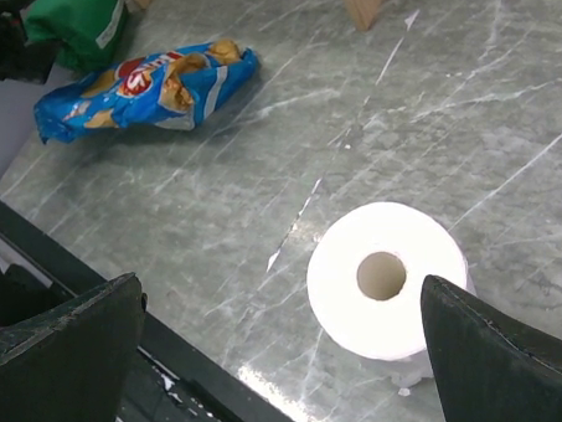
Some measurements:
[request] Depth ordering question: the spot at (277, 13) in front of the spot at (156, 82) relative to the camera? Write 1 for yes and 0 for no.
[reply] 0
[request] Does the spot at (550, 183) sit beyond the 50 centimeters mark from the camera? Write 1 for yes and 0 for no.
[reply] 0
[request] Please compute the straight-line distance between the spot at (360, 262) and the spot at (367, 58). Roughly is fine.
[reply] around 29 centimeters
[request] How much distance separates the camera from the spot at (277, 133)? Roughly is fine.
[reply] around 55 centimeters
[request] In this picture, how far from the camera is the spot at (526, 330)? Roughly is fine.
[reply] around 10 centimeters
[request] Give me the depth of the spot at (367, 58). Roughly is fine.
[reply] around 54 centimeters
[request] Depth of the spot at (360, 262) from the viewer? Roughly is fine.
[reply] around 34 centimeters
